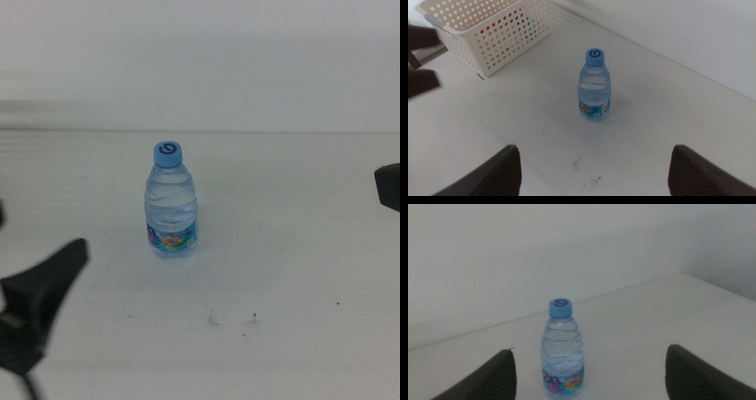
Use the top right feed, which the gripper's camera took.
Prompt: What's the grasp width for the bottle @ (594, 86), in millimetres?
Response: 60

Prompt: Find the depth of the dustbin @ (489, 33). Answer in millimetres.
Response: 539

